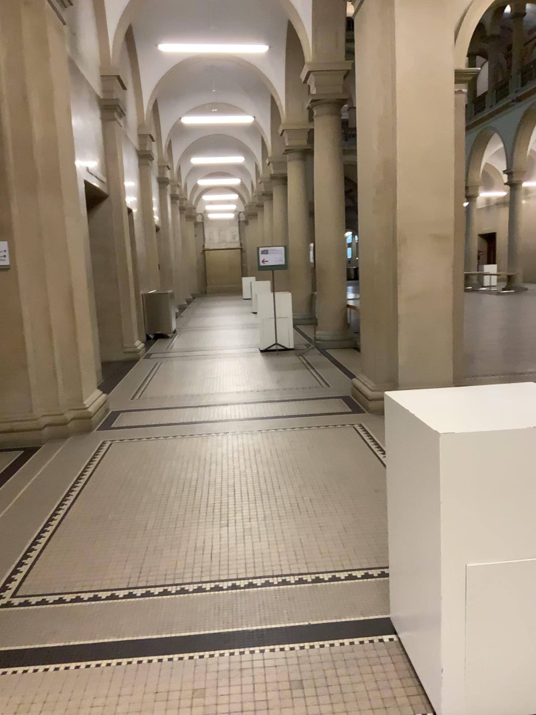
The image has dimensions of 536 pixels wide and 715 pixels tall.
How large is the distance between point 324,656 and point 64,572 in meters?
1.45

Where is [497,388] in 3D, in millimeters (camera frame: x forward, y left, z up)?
(2293, -875, -126)

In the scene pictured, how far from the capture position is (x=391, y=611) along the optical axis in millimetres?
2371

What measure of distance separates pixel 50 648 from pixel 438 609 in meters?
1.58

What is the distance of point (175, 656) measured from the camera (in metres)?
2.34

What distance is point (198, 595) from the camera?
2768 mm

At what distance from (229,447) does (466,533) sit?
129 inches

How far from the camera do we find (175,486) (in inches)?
163

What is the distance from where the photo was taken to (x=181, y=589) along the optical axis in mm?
2824

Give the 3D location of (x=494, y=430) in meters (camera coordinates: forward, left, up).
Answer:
(1.79, -0.67, -0.22)

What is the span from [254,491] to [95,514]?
3.36ft

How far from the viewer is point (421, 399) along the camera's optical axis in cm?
218

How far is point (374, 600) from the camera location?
8.77 feet

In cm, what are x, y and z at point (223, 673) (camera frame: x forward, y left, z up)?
(223, 17, -119)

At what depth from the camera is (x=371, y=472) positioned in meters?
4.30

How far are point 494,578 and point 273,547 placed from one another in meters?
1.54

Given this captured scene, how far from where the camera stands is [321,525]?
3447mm
